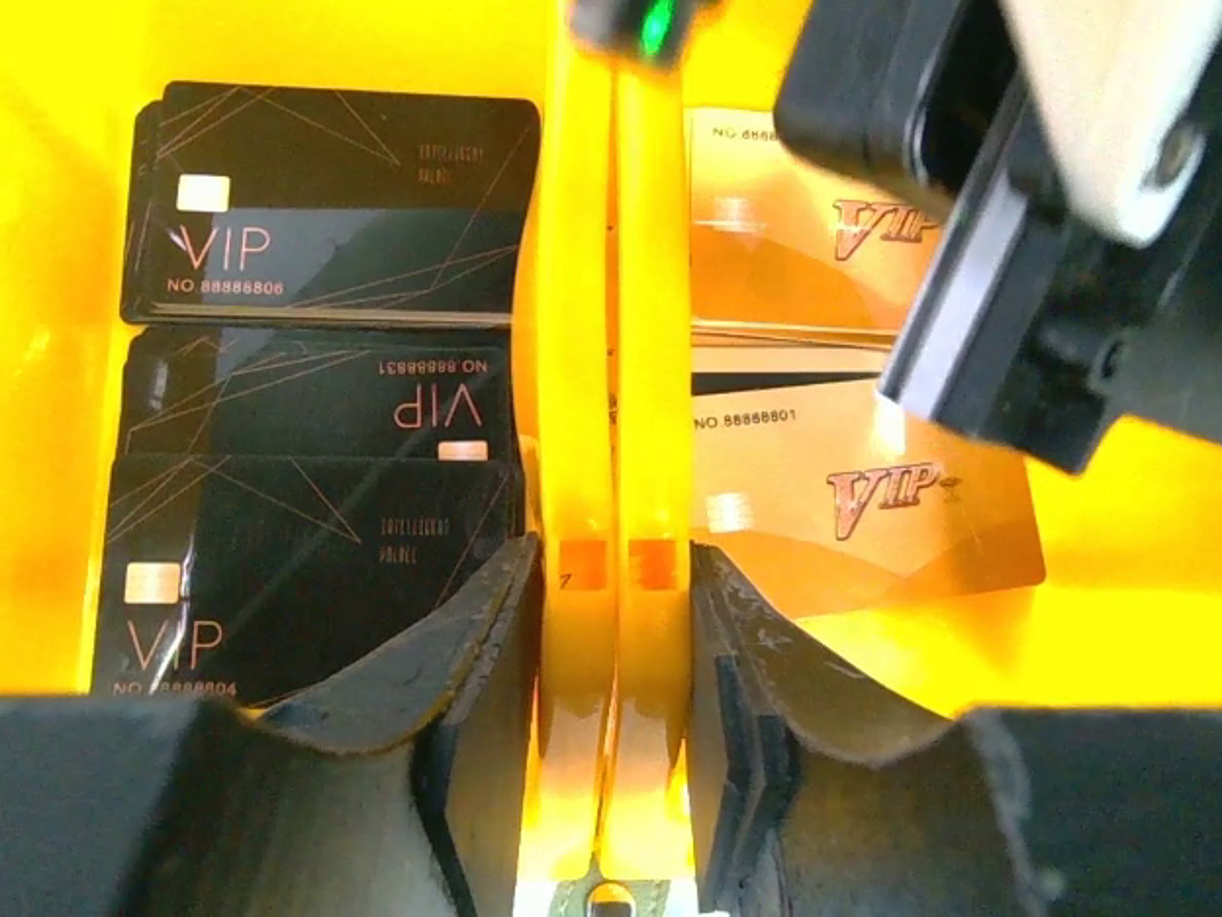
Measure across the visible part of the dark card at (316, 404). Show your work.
Actual span ~ 2.7 cm
Opposite edges: (316, 455), (318, 331)
Span in pixels = sqrt((318 - 316)**2 + (455 - 331)**2) = 124 px
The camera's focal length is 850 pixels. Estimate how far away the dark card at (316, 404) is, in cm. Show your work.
Distance = focal length * actual span / span in pixels = 850 * 2.7 / 124 = 18.5 cm
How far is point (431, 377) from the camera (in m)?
0.185
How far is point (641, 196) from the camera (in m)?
0.128
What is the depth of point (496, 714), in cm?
7.3
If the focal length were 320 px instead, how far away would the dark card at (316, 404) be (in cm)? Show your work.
Distance = focal length * actual span / span in pixels = 320 * 2.7 / 124 = 7.0 cm
